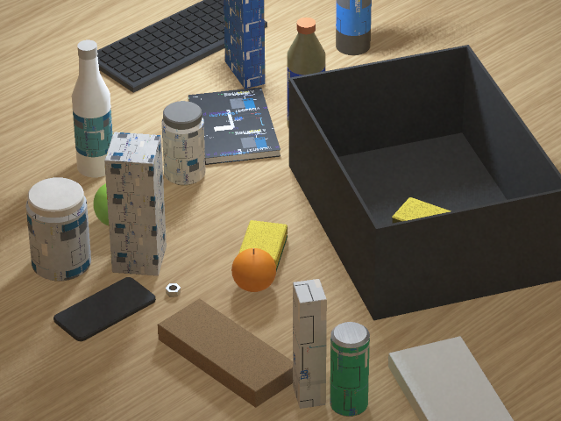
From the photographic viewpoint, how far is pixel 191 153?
11.106ft

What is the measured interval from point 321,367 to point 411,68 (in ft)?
2.109

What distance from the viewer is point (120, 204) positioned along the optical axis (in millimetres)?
3174

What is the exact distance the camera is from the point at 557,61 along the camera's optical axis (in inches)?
145.68

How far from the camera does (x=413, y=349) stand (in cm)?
307.3

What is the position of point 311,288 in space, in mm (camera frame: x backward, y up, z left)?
(-2922, -106, -42)

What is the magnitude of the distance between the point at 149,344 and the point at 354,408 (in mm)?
332

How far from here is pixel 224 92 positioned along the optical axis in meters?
3.608

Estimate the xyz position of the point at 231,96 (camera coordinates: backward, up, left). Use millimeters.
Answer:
(-3598, 189, 81)

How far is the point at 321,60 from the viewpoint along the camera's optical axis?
345.8 centimetres

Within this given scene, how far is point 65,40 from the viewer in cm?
376.1

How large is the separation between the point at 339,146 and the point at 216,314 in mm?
462

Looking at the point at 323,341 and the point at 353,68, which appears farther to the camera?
the point at 353,68

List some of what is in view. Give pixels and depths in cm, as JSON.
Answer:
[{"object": "bottle", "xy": [91, 113], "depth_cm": 337.0}, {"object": "phone", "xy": [104, 309], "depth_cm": 317.6}]

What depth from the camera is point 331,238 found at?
330.1 cm

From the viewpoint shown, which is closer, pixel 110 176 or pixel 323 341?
pixel 323 341

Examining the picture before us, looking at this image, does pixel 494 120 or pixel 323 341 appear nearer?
pixel 323 341

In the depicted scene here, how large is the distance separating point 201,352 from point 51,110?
69.8cm
